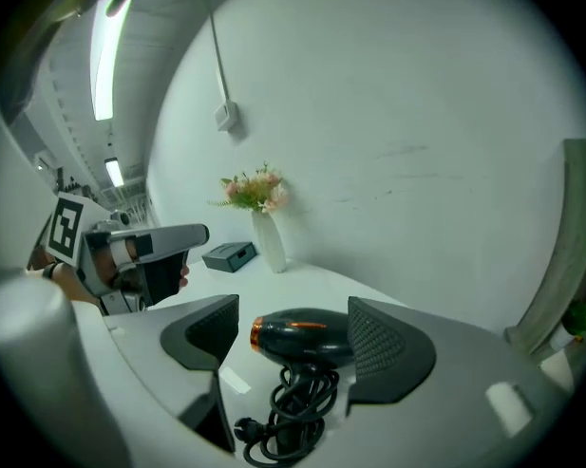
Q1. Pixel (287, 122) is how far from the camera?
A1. approx. 0.337 m

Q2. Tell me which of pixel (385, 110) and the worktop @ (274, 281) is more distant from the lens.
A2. the worktop @ (274, 281)

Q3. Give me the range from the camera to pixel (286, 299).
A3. approx. 0.344 m

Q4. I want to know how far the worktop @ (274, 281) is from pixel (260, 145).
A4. approx. 0.435 m

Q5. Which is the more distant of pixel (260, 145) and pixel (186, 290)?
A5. pixel (186, 290)

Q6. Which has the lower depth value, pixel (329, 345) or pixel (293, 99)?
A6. pixel (329, 345)

